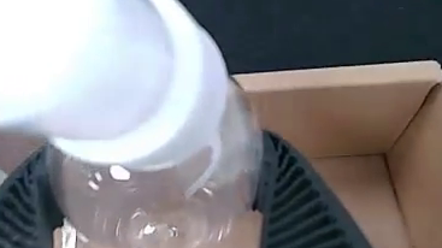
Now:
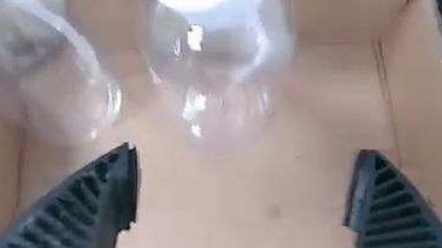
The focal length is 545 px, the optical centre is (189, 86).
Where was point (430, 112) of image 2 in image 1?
out of view
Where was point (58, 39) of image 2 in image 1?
out of view
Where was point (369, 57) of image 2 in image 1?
[374, 173]
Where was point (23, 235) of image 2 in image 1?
on the gripper
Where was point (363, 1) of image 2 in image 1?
[362, 109]
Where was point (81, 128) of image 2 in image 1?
out of view
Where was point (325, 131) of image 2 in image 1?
out of view
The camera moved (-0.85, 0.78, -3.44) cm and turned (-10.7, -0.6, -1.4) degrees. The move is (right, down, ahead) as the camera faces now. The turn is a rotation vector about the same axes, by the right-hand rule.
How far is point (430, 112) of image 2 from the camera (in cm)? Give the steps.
In image 1: out of view, so can't triangulate
Depth: about 17.8 cm
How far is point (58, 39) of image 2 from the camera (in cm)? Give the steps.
In image 1: out of view, so can't triangulate
Depth: about 14.0 cm
